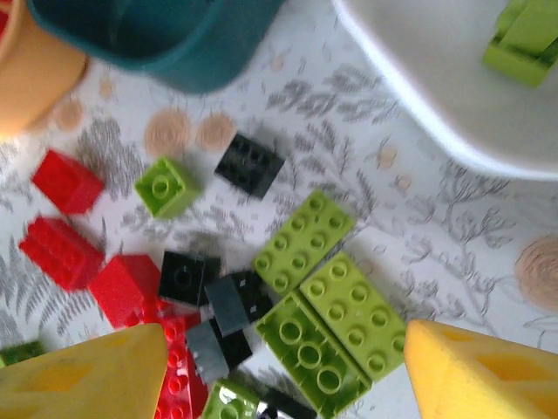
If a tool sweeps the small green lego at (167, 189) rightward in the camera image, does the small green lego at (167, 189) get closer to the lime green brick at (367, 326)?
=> yes
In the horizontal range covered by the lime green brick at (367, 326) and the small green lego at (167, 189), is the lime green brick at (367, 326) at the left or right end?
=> right
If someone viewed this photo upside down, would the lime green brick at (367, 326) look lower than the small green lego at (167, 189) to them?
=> no
